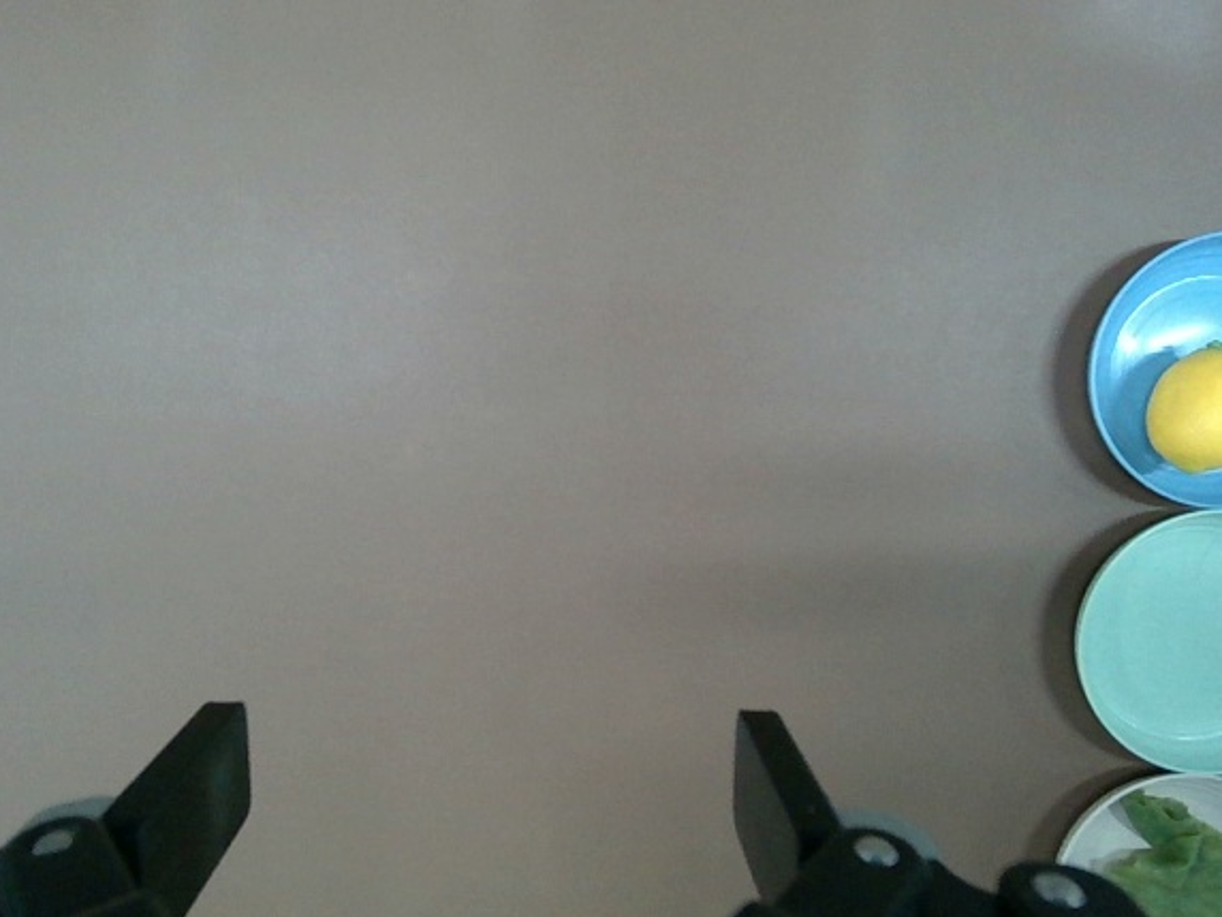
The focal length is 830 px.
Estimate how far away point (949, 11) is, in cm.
59.6
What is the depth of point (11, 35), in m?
0.602
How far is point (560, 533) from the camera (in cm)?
62.1
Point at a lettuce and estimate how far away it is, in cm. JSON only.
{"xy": [1176, 849], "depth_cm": 60.8}
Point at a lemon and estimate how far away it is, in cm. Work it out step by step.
Location: (1184, 409)
Edge pixels: (1183, 358), (1183, 471)
Span in pixels = 471 − 358 = 113 px
Actual span ≈ 7.9 cm
Distance = focal length × actual span / span in pixels = 830 × 7.9 / 113 = 58.0 cm
